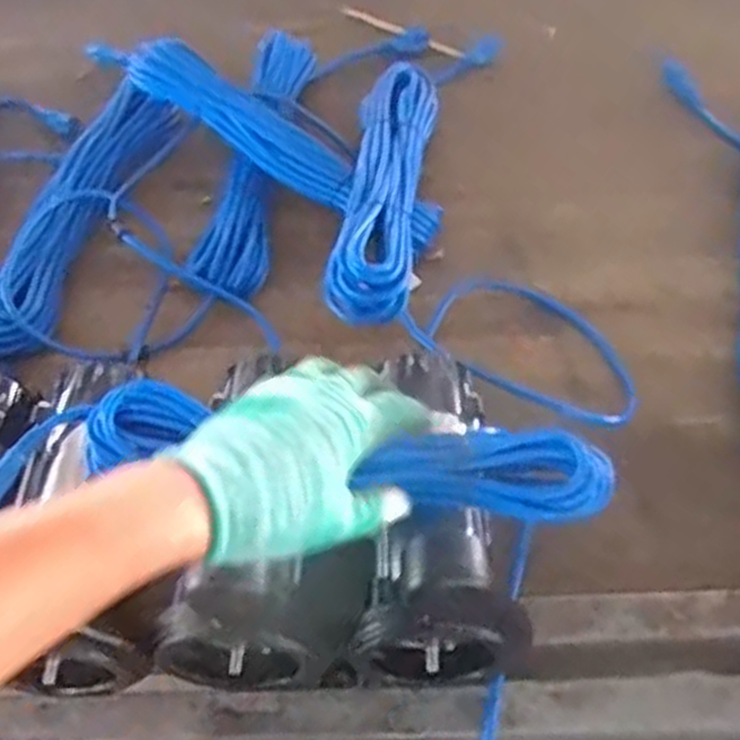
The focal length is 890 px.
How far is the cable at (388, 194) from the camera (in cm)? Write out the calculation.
Edge pixels: (418, 67), (361, 324)
Actual size ≈ 24.4 cm
Size in the image = √((418 − 361)² + (324 − 67)²) = 263 px
Distance from the camera = focal length × actual size / size in the image = 890 × 24.4 / 263 = 82.6 cm
